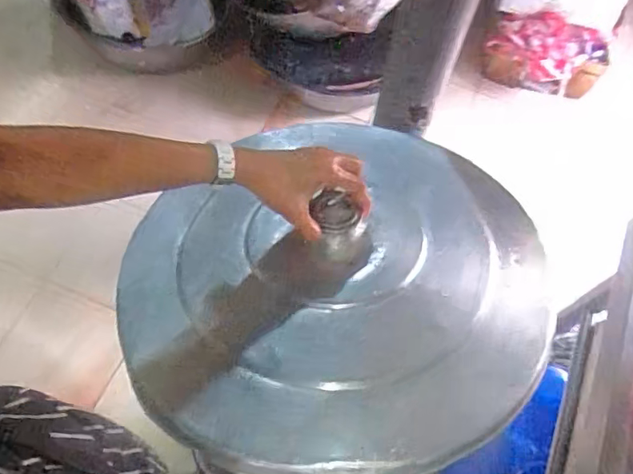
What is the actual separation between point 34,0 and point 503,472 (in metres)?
1.850

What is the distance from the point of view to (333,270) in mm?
547

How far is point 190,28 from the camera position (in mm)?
1713

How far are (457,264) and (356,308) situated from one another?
5.06 inches

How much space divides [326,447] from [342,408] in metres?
0.037

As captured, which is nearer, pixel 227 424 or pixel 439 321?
pixel 227 424

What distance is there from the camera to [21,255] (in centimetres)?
143.2

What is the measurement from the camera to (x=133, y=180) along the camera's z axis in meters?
0.447

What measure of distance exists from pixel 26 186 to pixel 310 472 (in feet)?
1.066

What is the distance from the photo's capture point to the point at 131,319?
552 millimetres

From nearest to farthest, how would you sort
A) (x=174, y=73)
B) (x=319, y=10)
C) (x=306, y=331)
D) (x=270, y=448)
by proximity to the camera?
(x=270, y=448)
(x=306, y=331)
(x=319, y=10)
(x=174, y=73)

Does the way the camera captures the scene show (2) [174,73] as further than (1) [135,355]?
Yes

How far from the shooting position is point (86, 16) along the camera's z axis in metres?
1.643

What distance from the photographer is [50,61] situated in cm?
179.0

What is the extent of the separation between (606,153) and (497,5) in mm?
628

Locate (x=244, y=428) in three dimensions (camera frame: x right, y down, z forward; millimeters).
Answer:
(-64, 172, 457)

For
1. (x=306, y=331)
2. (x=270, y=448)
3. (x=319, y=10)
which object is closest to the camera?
(x=270, y=448)

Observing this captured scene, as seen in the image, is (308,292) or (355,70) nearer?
(308,292)

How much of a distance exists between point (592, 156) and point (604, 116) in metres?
0.137

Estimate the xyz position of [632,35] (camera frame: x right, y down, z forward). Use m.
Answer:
(1.054, -0.666, 1.756)

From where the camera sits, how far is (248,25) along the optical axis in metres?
1.604

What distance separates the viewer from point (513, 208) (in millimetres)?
627

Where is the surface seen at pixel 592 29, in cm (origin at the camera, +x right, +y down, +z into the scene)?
(87.3, -64.9, 167.0)
